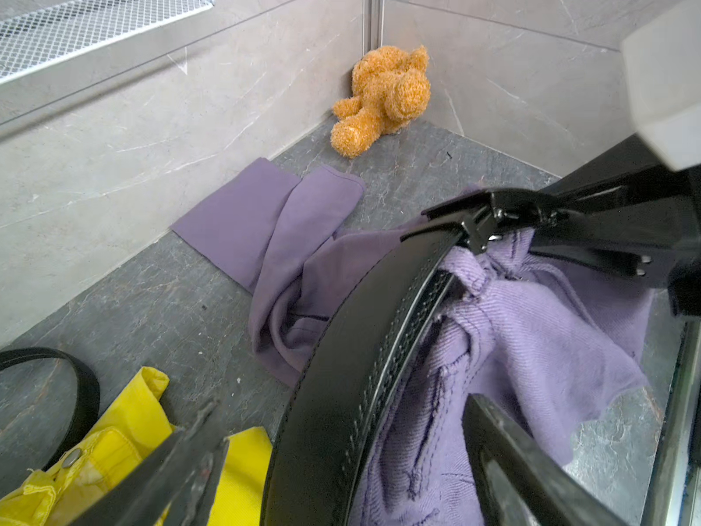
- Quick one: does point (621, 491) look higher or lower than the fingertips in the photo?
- lower
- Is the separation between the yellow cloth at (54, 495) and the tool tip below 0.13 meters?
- nope
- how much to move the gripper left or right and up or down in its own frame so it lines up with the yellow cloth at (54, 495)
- left: 0.249 meters / down: 0.201 meters
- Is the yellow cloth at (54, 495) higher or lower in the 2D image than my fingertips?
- lower
